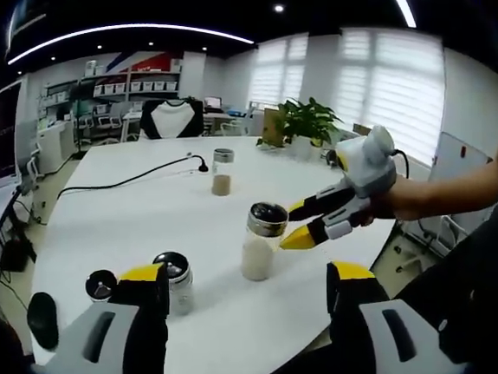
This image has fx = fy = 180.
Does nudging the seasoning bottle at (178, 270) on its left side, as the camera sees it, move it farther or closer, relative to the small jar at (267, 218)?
closer
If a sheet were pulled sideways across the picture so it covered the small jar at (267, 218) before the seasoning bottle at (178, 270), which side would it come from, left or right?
right
